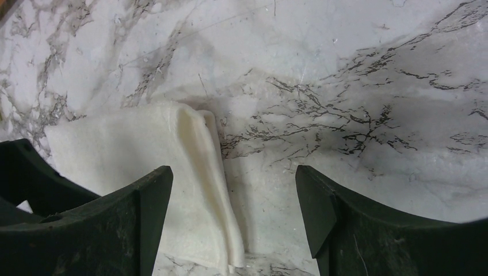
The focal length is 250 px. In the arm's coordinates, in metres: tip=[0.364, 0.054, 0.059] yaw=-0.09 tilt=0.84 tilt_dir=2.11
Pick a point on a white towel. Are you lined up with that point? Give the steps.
White towel: pixel (110, 146)
Spot straight below the gripper: (269, 152)
Gap right in the image: about -0.185 m
Gap up in the image: about -0.018 m (measured parallel to the ground, though from here the point appears above the landing spot)
Image right, in the arm's axes = (cos(yaw), sin(yaw)) = (cos(-0.09), sin(-0.09)) = (0.996, -0.090)
Image up, in the arm's axes = (-sin(yaw), cos(yaw)) = (0.090, 0.996)
Move = gap right * image right + gap up * image up = -0.185 * (0.996, -0.090) + (-0.018) * (0.090, 0.996) = (-0.186, -0.001) m
Goal = tip + move = (0.364, 0.054) + (-0.186, -0.001) = (0.178, 0.053) m
Distance to move = sqrt((-0.186)^2 + (-0.001)^2) = 0.186 m
Lined up (within 0.02 m)? 0.186 >= 0.02, so no
